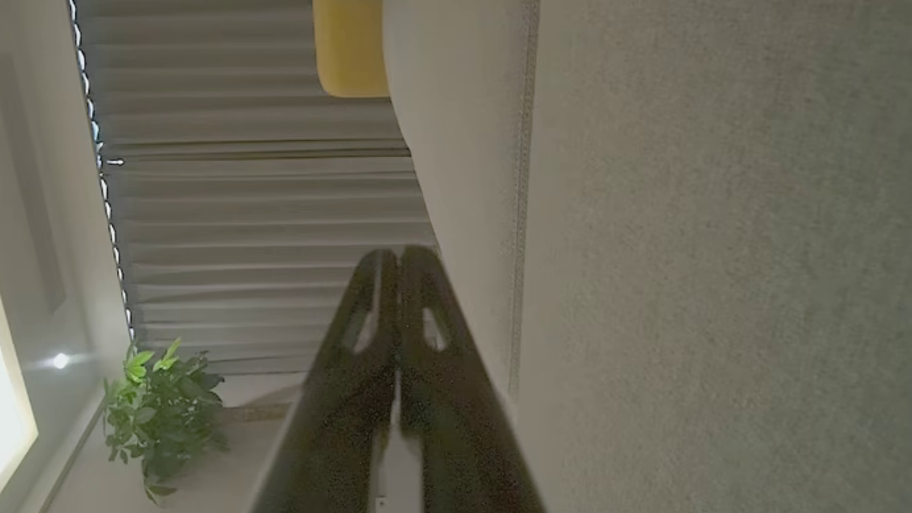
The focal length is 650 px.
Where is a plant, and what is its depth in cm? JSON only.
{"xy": [160, 413], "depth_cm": 359.3}
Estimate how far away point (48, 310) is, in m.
3.910
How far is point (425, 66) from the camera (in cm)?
122.4
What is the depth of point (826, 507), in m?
0.163
